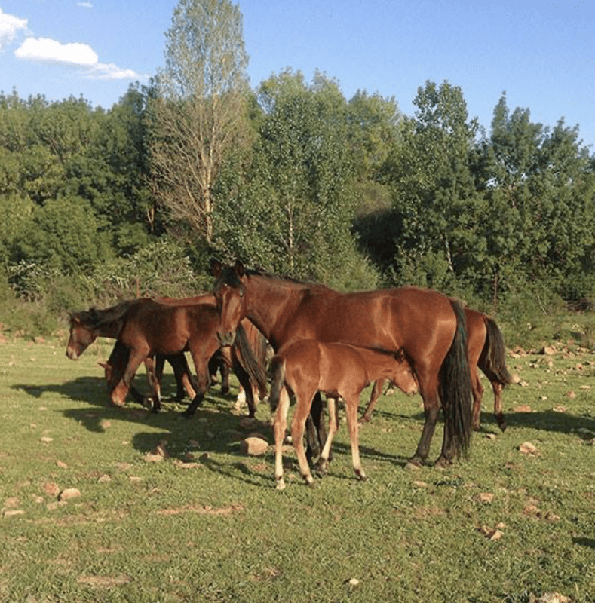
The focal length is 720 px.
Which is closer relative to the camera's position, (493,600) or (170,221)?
(493,600)

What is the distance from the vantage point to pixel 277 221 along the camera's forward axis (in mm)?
34281

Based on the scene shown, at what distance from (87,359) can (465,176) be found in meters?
22.3

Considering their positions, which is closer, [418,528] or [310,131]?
[418,528]

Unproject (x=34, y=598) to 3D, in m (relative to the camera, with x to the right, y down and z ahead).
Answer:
(-1.74, 1.96, 4.78)

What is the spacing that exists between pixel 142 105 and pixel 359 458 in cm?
5129

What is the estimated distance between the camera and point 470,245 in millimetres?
34438

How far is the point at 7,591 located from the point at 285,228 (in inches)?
1192

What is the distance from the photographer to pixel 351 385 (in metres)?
7.84

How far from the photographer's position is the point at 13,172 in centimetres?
5631

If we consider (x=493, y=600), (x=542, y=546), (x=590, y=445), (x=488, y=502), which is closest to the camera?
(x=493, y=600)

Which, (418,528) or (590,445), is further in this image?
(590,445)

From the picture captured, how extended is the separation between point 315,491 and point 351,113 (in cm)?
6150

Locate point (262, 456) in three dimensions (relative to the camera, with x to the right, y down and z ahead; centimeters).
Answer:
(-43, 187, 873)

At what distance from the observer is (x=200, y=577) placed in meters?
5.10

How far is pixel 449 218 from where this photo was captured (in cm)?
3562

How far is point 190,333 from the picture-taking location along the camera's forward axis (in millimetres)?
12188

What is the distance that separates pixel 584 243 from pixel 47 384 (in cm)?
2695

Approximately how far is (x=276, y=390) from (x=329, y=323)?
1.61m

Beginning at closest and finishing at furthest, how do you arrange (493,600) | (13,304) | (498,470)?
(493,600)
(498,470)
(13,304)

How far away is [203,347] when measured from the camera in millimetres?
12094

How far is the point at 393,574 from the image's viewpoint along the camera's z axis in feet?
17.1

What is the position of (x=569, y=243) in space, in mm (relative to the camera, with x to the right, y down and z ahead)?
(12846, -2722, 34094)
